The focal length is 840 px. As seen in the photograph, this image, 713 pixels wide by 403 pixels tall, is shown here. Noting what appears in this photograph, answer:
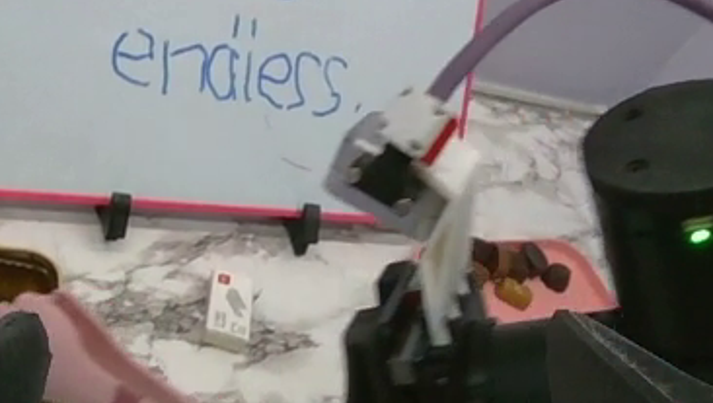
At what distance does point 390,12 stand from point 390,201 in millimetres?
422

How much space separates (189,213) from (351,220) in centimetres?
13.1

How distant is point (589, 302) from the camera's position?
801mm

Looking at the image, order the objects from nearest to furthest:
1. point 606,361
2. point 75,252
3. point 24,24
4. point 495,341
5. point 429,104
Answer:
point 606,361, point 429,104, point 495,341, point 24,24, point 75,252

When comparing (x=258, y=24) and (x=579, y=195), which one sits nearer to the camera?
(x=258, y=24)

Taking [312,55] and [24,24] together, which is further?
[312,55]

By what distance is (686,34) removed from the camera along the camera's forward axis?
3.475ft

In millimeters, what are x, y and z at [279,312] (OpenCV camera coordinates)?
(-57, 82, 617)

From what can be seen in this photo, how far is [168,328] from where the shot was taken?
56.0cm

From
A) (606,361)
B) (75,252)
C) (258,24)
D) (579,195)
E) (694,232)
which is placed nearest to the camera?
(606,361)

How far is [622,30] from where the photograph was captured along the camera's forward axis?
3.331ft

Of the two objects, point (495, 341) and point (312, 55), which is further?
point (312, 55)

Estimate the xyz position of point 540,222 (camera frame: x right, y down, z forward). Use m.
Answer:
(0.186, 0.022, 0.859)

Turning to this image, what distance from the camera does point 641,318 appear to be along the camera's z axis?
0.813 feet

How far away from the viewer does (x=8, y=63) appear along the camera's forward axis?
530mm

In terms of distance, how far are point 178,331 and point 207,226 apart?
0.337 feet

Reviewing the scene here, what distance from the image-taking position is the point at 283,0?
0.62m

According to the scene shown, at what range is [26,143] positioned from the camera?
54.3 cm

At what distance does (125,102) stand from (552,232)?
0.47 meters

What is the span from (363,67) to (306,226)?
13.3 centimetres

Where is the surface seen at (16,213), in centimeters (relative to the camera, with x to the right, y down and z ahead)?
(-23.1, 0.8, 56.5)

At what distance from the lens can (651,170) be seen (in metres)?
0.23

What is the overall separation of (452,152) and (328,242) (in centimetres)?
41.9
